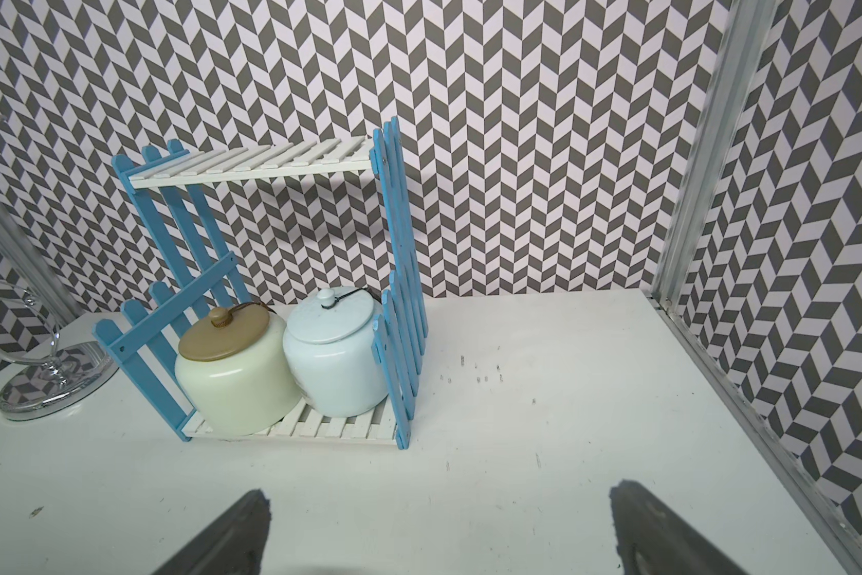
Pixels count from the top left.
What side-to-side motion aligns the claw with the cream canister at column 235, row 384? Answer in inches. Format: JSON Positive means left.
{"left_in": 8.2}

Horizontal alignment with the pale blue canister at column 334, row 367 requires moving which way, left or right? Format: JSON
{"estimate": "left"}

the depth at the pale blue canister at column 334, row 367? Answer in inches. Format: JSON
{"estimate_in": 14.4}

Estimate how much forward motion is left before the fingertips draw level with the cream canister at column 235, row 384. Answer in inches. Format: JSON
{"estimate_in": 9.4}

